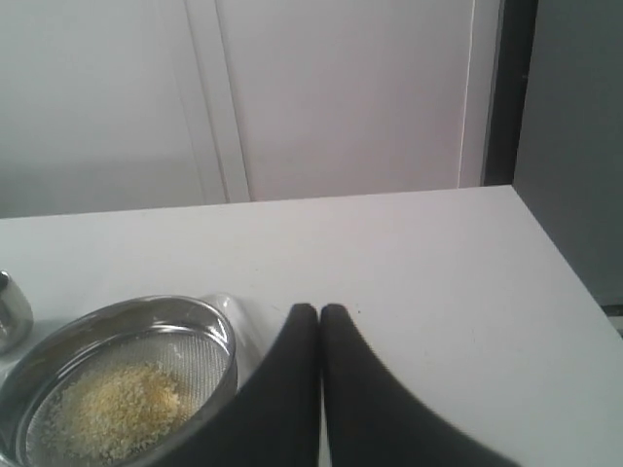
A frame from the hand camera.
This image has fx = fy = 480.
How far into the scene is point x=50, y=182, counting from the camera? Reply in plain English. -> From the viewpoint of this photo, point x=50, y=182 is 1.235 m away.
Which one is deeper in the image, point x=428, y=154 or point x=474, y=322? Reply in plain English. -> Comparing point x=474, y=322 with point x=428, y=154, the object at greater depth is point x=428, y=154.
distance camera point x=288, y=414
Reply in plain English. -> In camera coordinates, point x=288, y=414 has a depth of 0.070 m.
